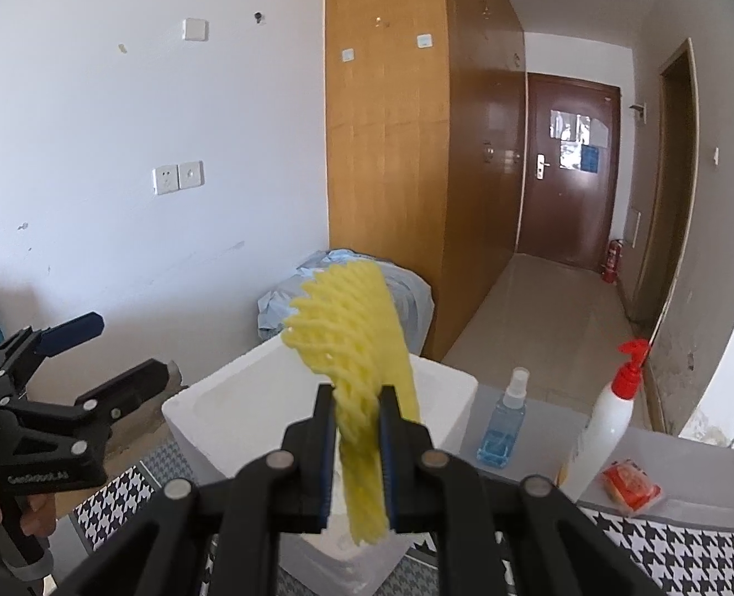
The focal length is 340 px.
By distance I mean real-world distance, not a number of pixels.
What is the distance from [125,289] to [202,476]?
2.881 ft

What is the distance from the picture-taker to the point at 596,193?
275.4 centimetres

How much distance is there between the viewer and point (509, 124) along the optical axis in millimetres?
2132

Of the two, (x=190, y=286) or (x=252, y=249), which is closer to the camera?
(x=190, y=286)

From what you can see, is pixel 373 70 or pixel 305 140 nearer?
pixel 373 70

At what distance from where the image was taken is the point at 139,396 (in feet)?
0.420

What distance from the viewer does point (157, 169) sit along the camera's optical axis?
2.701ft

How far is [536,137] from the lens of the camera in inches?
113.80

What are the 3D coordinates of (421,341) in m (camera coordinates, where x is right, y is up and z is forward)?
(0.229, -0.181, 1.400)

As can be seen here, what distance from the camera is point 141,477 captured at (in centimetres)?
29.5

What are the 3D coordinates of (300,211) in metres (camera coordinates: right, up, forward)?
(-0.283, 0.375, 1.407)

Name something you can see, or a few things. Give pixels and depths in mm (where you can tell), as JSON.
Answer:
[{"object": "houndstooth-patterned table", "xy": [687, 550]}, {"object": "blue spray bottle", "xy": [505, 423], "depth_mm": 315}, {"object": "orange packet", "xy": [632, 484]}, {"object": "yellow foam net sleeve", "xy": [355, 340]}, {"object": "white foam box", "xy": [223, 418], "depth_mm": 233}]

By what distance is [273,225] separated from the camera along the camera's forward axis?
1295mm

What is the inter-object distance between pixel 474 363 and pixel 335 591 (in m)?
1.677

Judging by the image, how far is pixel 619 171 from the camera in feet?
8.275

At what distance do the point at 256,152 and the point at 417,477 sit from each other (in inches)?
50.17

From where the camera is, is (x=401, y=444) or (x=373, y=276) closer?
(x=401, y=444)

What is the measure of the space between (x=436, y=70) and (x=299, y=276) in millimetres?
1015
